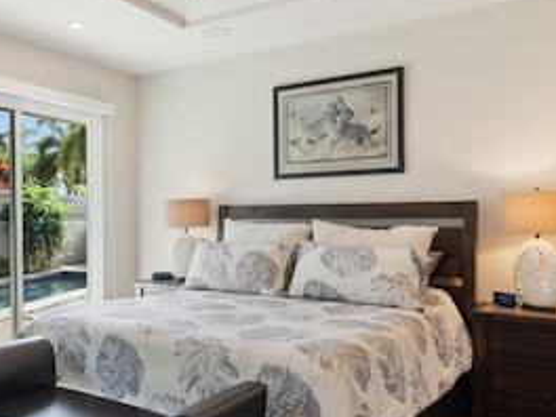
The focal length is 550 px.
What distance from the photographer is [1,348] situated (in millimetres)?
2311

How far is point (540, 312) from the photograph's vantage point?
3.42 m

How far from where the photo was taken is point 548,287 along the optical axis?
11.4ft

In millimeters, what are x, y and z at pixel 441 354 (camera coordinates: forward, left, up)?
(3019, -830, -775)

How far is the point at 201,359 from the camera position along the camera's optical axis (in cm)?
220

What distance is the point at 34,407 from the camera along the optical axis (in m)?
2.15

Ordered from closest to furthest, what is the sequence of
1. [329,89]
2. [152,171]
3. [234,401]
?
[234,401] → [329,89] → [152,171]

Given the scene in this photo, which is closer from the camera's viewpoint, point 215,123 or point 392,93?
point 392,93

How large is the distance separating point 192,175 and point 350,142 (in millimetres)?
1516

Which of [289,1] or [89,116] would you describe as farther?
[89,116]

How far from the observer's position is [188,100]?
508 cm

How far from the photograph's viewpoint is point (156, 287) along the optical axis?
4275 mm

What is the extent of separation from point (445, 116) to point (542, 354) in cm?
168

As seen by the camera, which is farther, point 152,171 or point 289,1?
point 152,171

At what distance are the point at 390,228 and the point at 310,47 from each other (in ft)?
5.29

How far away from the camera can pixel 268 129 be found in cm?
469

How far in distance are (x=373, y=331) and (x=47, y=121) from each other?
10.9 feet

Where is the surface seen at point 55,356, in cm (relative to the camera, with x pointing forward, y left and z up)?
(259, 111, -74)

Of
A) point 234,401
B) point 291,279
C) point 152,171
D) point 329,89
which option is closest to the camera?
point 234,401

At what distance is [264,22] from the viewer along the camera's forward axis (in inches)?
161

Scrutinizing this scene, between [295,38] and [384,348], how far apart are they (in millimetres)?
2834

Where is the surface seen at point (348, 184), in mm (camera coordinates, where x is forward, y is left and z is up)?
(4379, -508, 177)

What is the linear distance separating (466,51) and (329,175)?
1.25m
